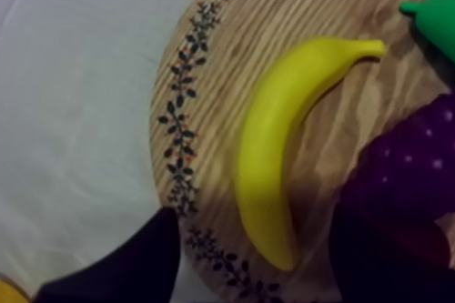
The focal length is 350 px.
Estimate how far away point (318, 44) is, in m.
0.21
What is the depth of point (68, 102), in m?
0.29
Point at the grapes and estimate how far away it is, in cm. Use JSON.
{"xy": [445, 161], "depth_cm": 16.6}
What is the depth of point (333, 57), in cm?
20.8
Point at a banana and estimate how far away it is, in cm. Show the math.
Pixel: (278, 152)
Edge pixels: (248, 237), (334, 37)
Size in pixels = √((334 - 248)² + (237 - 37)²) = 218 px
Physical size ≈ 13.6 cm
Distance from the camera = focal length × physical size / size in pixels = 350 × 13.6 / 218 = 21.8 cm
